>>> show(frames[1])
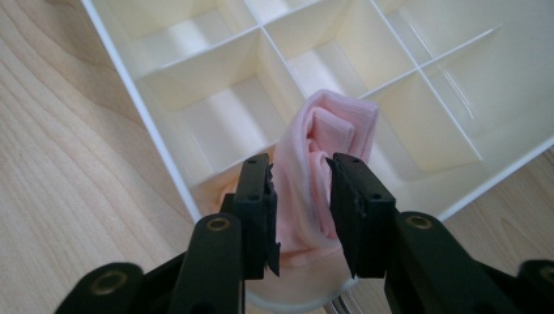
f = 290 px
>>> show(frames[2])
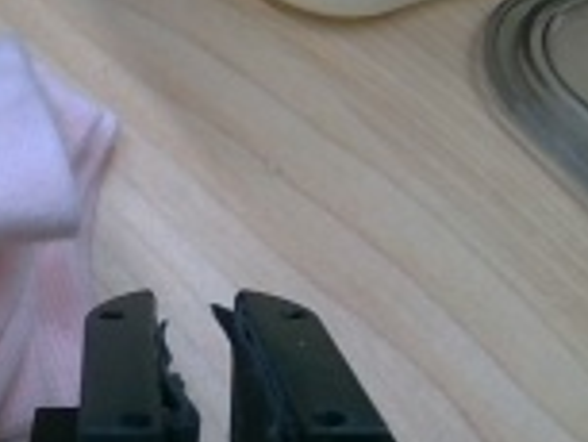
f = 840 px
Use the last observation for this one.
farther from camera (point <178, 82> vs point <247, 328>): point <178, 82>
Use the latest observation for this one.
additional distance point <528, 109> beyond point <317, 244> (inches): 1.3
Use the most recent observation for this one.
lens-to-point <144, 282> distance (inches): 5.8
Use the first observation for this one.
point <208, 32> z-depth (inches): 7.5
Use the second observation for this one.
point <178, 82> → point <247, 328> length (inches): 4.0
